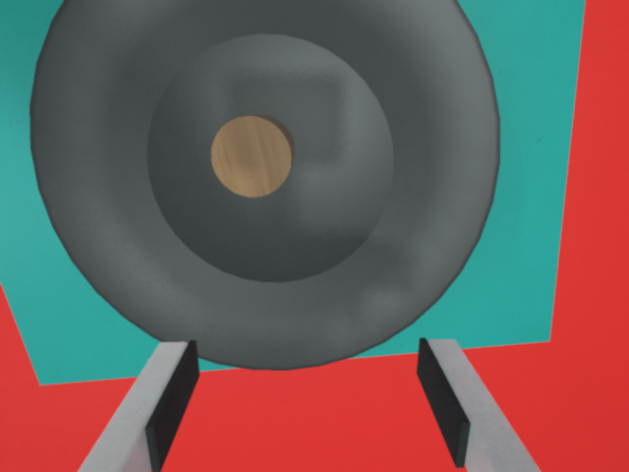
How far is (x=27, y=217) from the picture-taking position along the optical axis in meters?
0.244

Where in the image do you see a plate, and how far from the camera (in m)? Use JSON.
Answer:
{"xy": [343, 200], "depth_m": 0.238}

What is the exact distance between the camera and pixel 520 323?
26.9 centimetres

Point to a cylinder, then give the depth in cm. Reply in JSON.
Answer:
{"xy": [253, 154], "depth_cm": 18.9}

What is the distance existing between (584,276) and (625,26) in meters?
0.150

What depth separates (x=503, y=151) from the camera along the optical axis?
0.233 meters

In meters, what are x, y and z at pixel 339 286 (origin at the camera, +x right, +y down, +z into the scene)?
(0.016, 0.033, 0.251)

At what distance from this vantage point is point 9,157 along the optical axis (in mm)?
233

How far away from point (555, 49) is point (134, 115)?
0.238 meters

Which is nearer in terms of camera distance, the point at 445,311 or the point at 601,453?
the point at 445,311

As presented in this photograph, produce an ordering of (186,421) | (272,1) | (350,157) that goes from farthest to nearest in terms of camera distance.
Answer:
(186,421)
(350,157)
(272,1)

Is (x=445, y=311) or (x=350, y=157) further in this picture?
(x=445, y=311)

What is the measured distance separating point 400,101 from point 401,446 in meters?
0.256

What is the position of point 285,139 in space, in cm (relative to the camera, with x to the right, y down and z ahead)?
(-1.4, -4.6, 18.7)

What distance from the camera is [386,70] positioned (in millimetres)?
211

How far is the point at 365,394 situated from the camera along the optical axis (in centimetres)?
28.9

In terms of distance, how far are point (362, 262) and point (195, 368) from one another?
0.157m

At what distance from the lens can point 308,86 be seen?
0.712ft

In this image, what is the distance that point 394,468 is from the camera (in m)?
0.311
